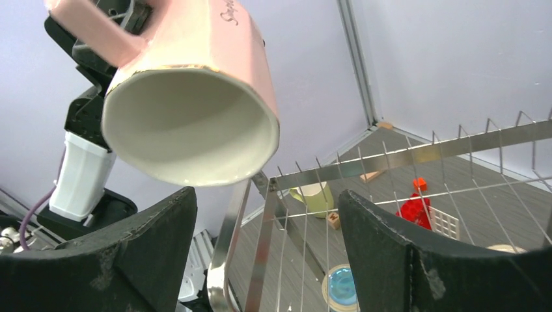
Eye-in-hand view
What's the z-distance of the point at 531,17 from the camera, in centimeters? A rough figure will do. 49 centimeters
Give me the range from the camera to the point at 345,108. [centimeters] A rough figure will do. 101 centimeters
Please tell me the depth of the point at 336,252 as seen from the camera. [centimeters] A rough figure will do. 70 centimeters
